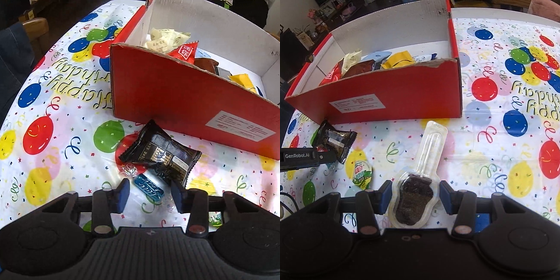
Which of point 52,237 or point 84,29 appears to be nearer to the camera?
point 52,237

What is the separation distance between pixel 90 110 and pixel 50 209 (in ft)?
0.468

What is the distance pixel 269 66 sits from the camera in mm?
239

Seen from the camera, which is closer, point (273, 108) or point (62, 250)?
point (62, 250)

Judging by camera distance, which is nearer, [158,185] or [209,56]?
[158,185]

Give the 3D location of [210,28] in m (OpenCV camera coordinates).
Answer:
(0.128, -0.210, 0.227)

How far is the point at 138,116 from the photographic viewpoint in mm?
181

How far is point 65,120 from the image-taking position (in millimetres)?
188

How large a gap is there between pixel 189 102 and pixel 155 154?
0.199 feet

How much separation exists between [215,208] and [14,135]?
245 mm

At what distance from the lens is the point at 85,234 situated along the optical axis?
0.183 feet

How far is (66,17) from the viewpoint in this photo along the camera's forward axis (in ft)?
4.918

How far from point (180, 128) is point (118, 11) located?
1.097 feet

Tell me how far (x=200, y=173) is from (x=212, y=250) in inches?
5.77

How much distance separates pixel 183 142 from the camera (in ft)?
0.631

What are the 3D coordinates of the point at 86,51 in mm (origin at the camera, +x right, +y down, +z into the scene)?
(-96, -154, 239)

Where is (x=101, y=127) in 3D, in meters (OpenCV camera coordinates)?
(-0.046, -0.015, 0.190)

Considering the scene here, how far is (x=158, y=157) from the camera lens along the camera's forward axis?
0.522 feet

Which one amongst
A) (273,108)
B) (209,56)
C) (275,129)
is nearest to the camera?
(273,108)

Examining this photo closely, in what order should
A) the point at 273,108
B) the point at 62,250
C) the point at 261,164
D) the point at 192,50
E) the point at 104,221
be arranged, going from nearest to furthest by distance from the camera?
the point at 62,250 → the point at 104,221 → the point at 273,108 → the point at 192,50 → the point at 261,164

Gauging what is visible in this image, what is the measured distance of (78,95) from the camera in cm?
20.3

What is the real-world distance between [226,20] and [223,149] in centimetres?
23.4

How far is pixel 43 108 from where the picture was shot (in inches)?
7.59
